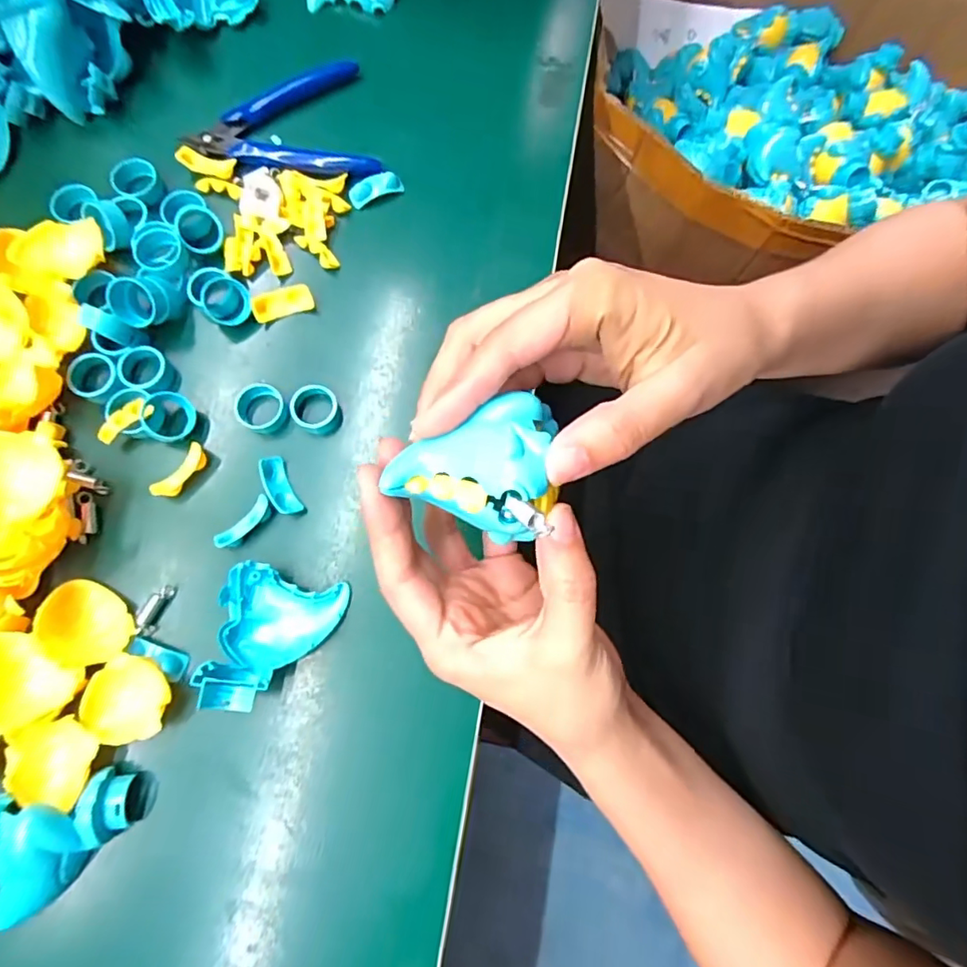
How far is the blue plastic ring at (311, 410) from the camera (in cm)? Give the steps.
Endpoints: (289, 410), (341, 410)
Real span ≈ 2.9 cm
Apparent span = 341 - 289 = 52 px
Focal length ≈ 540 px
Distance = focal length × real span / apparent span = 540 × 2.9 / 52 = 30.1 cm
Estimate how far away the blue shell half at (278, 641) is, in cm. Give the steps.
Endpoints: (268, 564), (217, 710)
Real span ≈ 7.6 cm
Apparent span = √((268 - 217)² + (710 - 564)²) = 155 px
Distance = focal length × real span / apparent span = 540 × 7.6 / 155 = 26.5 cm
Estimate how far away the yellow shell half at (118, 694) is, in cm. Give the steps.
Endpoints: (79, 701), (171, 700)
Real span ≈ 4.3 cm
Apparent span = √((171 - 79)² + (701 - 700)²) = 92 px
Distance = focal length × real span / apparent span = 540 × 4.3 / 92 = 25.2 cm
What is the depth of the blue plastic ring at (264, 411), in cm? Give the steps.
Endpoints: (234, 408), (287, 408)
Real span ≈ 2.9 cm
Apparent span = 287 - 234 = 53 px
Distance = focal length × real span / apparent span = 540 × 2.9 / 53 = 29.5 cm
